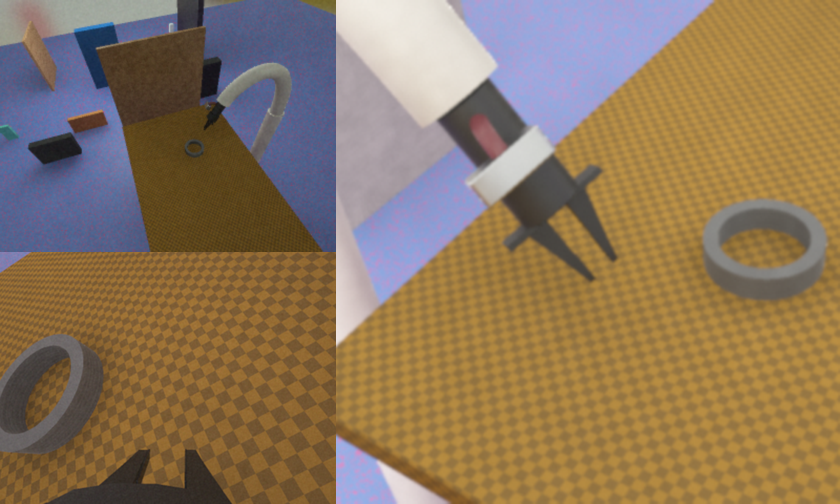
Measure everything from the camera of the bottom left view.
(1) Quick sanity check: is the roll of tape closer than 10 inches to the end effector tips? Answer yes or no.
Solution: yes
